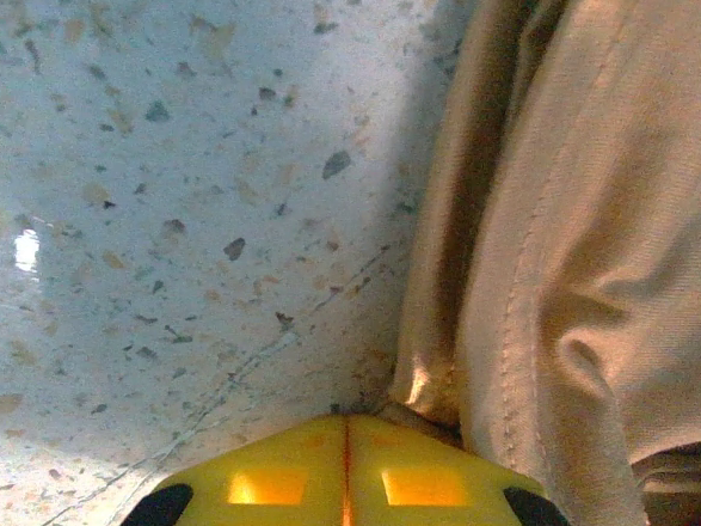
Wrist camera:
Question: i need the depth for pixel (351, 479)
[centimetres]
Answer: 6.5 centimetres

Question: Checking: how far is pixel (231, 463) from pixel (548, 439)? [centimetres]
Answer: 6.0 centimetres

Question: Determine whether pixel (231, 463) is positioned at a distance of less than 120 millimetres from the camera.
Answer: Yes

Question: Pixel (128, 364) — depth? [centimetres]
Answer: 7.1 centimetres

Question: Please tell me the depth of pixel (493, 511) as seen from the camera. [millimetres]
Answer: 57 millimetres

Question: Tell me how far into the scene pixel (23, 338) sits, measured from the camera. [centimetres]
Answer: 6.4 centimetres

